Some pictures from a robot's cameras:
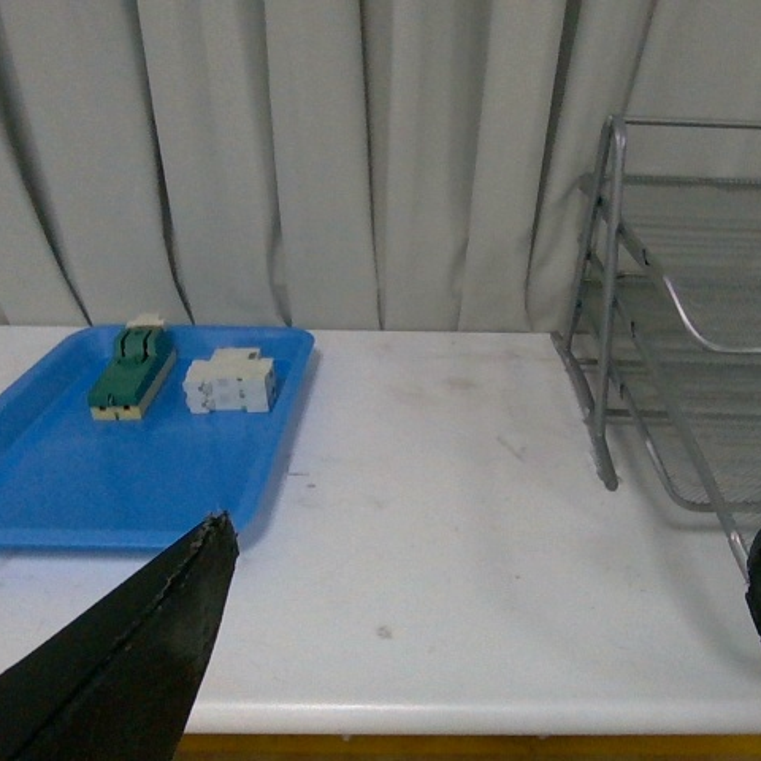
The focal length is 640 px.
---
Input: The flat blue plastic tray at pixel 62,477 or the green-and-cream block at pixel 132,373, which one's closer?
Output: flat blue plastic tray
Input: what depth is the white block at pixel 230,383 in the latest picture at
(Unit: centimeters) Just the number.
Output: 58.4
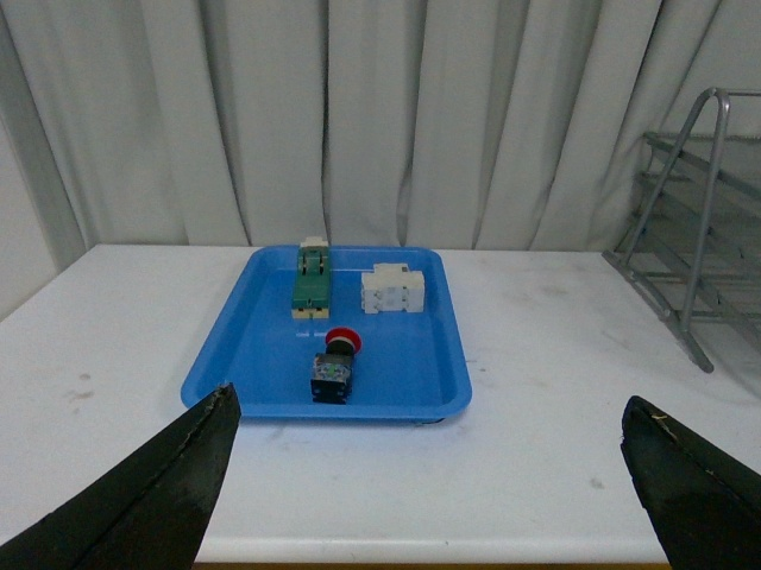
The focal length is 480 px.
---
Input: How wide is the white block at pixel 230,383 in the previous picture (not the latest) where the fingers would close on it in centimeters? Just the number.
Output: 8.2
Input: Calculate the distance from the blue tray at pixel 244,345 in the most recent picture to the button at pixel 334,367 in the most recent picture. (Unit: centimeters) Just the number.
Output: 13.4
